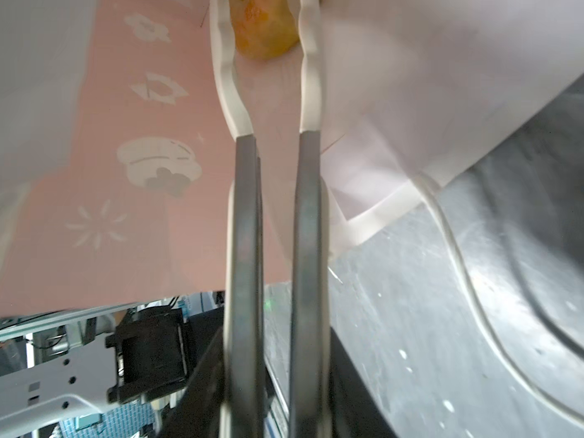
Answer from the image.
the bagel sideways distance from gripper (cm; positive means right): -0.5
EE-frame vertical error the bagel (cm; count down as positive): -9.2
